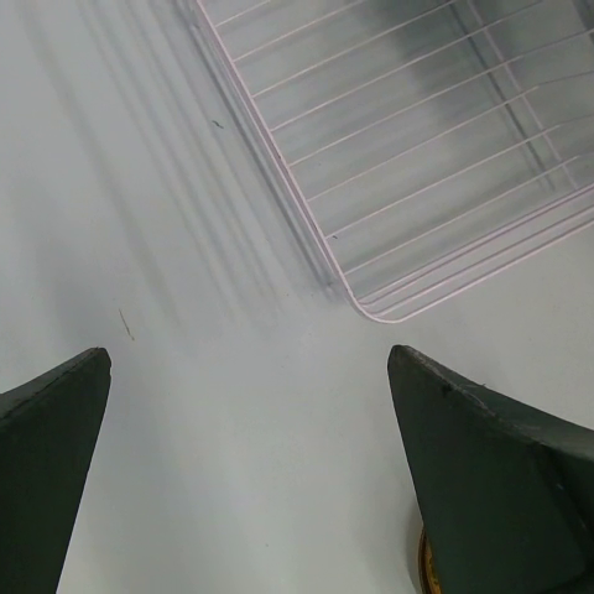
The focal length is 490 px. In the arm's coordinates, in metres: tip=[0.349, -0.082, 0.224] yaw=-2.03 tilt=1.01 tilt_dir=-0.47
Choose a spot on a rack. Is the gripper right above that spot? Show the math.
Rack: at (434, 162)
Spot straight below the gripper: (248, 360)
Offset right in the image ≈ 0.147 m
Offset up in the image ≈ 0.152 m
Image right, in the arm's axes = (cos(yaw), sin(yaw)) = (cos(-2.03), sin(-2.03)) = (-0.443, -0.896)
Image up, in the arm's axes = (-sin(yaw), cos(yaw)) = (0.896, -0.443)
Move = offset right * image right + offset up * image up = 0.147 * (-0.443, -0.896) + 0.152 * (0.896, -0.443) = (0.071, -0.199) m
Goal = tip + move = (0.349, -0.082) + (0.071, -0.199) = (0.420, -0.281) m
Distance to move = sqrt(0.071^2 + (-0.199)^2) = 0.211 m
Lined up (within 0.02 m)? 0.211 >= 0.02, so no
